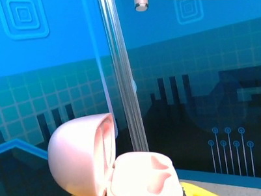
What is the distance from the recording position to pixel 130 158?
3.27 inches

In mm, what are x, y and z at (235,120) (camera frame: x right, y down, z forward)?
(281, 61, 666)

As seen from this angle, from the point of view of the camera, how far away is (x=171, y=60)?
73.9cm

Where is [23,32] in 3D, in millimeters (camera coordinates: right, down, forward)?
(-253, -156, 614)

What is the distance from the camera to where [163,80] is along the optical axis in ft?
2.539

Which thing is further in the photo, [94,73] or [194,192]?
[94,73]

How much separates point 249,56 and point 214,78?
0.105 metres

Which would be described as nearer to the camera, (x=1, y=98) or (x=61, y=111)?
(x=1, y=98)

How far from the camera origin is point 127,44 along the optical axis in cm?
81.7

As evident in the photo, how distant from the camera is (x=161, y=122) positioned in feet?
2.685

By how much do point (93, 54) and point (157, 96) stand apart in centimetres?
23.7

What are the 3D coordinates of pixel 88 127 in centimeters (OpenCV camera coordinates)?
(-1.2, 0.8, 7.2)

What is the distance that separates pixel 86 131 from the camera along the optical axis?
0.070 meters

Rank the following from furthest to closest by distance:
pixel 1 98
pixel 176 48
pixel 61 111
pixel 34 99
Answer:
pixel 176 48 > pixel 61 111 > pixel 34 99 > pixel 1 98

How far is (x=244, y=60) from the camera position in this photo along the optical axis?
2.014ft

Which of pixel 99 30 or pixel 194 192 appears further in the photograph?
pixel 99 30

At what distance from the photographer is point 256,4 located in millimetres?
567

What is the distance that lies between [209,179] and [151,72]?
0.362 metres

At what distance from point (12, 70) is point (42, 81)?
0.078 meters

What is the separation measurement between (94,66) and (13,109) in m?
0.275

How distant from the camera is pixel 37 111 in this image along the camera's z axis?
2.040ft

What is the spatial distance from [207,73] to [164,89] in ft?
0.494

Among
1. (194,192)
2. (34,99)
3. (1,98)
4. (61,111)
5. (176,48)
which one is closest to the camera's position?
(194,192)
